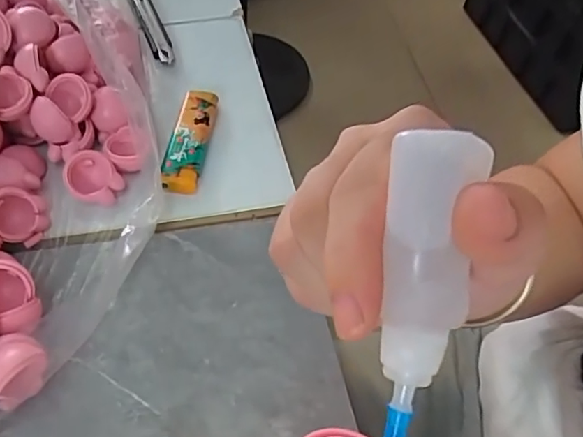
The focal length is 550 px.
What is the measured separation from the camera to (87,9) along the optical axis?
353 millimetres

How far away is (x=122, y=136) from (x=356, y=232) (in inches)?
8.66

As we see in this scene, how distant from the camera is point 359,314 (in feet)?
0.47

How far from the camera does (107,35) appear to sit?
0.35 meters

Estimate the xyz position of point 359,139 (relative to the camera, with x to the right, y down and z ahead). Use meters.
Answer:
(0.020, -0.025, 0.183)

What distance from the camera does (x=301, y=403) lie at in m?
0.25

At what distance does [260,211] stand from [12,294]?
0.14 m

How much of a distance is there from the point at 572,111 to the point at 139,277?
1559 mm

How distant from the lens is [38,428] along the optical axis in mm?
231

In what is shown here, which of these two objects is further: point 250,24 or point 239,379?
point 250,24

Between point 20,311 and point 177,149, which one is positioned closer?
point 20,311

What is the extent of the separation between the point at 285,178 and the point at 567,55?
1.38 m

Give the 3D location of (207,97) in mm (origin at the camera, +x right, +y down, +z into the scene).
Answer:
(-55, -78, 355)

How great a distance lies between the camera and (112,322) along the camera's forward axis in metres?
0.27

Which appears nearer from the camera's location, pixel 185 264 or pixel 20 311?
pixel 20 311

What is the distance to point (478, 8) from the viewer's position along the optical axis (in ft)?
5.88

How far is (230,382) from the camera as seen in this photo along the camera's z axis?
0.26m

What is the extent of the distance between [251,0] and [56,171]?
160.1cm

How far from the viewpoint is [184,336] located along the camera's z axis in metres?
0.27

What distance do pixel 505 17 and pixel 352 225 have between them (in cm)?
170.6

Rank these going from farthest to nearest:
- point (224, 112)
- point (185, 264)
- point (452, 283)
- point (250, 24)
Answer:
point (250, 24)
point (224, 112)
point (185, 264)
point (452, 283)

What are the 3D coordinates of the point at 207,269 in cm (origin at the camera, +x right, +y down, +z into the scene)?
(-4.5, 2.7, 29.1)

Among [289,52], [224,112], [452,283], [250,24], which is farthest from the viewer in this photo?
[250,24]
